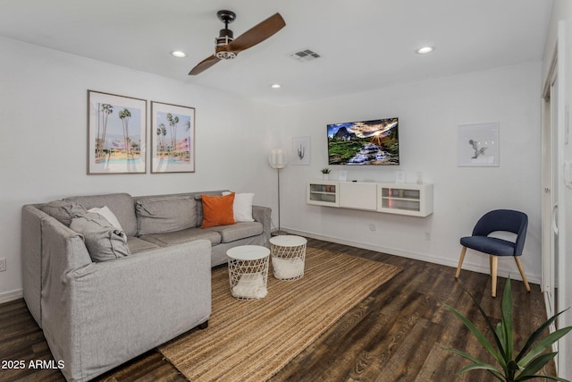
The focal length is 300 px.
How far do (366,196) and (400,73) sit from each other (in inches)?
64.5

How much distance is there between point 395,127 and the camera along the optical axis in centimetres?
408

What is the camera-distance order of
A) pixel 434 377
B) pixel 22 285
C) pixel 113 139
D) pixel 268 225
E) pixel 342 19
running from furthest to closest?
pixel 268 225
pixel 113 139
pixel 22 285
pixel 342 19
pixel 434 377

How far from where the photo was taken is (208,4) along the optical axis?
219 cm

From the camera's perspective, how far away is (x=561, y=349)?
1617mm

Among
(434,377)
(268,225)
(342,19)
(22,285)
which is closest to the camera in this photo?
(434,377)

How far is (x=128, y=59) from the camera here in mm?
3273

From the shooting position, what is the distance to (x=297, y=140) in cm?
541

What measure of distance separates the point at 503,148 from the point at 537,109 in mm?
488

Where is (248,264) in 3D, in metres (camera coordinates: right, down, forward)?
(-0.37, 0.71, 2.93)

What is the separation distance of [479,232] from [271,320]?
2.56m

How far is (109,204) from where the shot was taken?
3.24m

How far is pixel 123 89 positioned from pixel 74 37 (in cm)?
82

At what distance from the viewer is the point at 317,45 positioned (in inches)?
113

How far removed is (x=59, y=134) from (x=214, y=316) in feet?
8.04

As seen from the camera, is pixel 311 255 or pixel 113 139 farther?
pixel 311 255

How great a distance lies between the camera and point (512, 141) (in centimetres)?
334

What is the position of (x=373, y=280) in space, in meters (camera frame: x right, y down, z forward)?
(0.96, 0.99, 3.31)

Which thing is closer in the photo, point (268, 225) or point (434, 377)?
point (434, 377)

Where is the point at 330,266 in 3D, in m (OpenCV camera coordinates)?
(0.56, 0.94, 3.77)

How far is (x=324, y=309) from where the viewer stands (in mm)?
2627

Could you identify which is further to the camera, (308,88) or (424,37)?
(308,88)

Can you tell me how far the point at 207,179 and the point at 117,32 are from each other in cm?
220
